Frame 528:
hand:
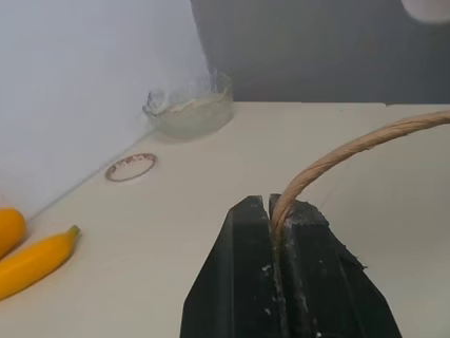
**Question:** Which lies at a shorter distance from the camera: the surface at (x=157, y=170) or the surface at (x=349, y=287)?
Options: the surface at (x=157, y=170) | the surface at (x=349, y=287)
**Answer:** the surface at (x=349, y=287)

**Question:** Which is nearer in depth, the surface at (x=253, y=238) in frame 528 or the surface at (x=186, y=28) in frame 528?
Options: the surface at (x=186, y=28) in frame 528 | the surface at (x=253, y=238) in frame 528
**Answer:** the surface at (x=253, y=238) in frame 528

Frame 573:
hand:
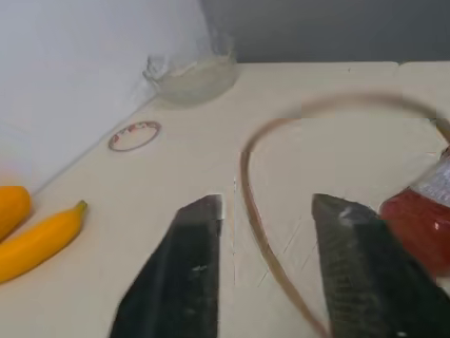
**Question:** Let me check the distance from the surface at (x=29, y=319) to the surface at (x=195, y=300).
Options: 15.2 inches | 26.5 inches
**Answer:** 15.2 inches

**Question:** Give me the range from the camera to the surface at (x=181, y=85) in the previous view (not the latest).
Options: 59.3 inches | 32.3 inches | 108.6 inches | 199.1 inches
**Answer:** 32.3 inches

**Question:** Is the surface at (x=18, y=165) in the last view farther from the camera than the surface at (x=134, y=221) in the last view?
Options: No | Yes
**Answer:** Yes

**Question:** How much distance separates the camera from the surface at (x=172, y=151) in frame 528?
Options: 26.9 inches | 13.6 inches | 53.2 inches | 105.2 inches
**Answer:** 26.9 inches

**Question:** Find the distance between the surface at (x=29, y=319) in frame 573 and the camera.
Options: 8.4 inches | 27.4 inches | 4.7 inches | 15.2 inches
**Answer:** 15.2 inches

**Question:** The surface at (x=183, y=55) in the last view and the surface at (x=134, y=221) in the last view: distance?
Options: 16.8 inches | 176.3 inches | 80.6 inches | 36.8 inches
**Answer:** 16.8 inches

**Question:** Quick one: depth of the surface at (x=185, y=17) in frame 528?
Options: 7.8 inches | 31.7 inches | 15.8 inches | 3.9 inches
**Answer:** 31.7 inches

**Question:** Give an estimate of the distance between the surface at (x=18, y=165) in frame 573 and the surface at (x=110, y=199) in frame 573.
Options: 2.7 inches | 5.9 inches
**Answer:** 5.9 inches

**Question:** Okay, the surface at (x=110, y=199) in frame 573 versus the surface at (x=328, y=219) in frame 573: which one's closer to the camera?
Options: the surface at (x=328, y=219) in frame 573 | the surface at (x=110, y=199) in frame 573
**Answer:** the surface at (x=328, y=219) in frame 573

